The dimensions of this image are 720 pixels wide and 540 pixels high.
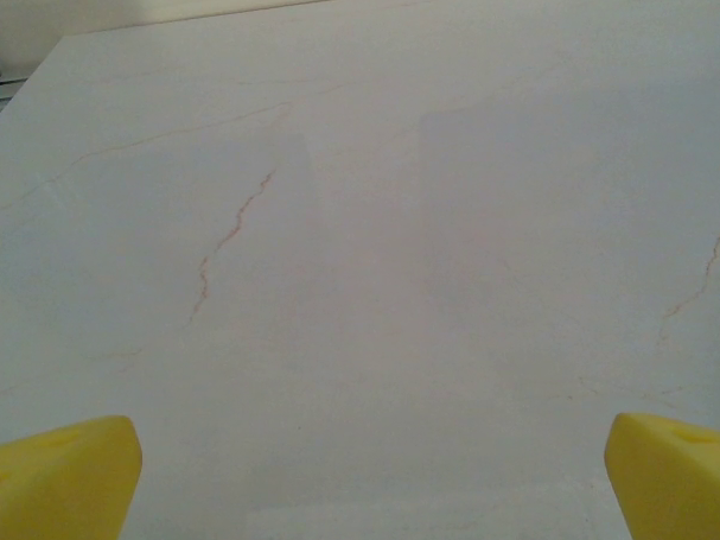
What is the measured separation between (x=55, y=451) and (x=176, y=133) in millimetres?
245

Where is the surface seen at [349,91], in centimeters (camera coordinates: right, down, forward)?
(-0.7, -11.2, 29.1)

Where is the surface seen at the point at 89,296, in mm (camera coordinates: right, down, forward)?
(-121, 12, 209)

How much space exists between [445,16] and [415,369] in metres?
0.287

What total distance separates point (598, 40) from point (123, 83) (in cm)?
32.7

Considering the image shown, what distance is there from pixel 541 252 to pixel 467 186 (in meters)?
0.051

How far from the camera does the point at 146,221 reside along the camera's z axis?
0.777 feet

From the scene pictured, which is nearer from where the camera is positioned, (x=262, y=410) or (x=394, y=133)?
(x=262, y=410)

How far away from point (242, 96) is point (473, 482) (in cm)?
26.4

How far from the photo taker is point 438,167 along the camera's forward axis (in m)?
0.236

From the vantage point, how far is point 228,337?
187mm

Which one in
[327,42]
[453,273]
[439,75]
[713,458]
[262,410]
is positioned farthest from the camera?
[327,42]

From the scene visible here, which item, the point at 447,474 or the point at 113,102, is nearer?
the point at 447,474

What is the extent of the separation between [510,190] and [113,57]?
12.85 inches

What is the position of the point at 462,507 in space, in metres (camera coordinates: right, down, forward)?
(0.030, 0.071, 0.138)

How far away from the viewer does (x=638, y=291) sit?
0.177 meters

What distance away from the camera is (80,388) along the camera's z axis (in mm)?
180

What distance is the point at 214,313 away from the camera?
195 millimetres

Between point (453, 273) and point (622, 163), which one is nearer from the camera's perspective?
point (453, 273)

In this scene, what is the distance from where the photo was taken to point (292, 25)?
361mm

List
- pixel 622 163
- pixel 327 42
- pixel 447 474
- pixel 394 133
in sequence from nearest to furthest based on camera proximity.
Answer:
pixel 447 474 → pixel 622 163 → pixel 394 133 → pixel 327 42

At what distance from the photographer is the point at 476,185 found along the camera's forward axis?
0.224 metres

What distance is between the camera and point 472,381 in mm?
163
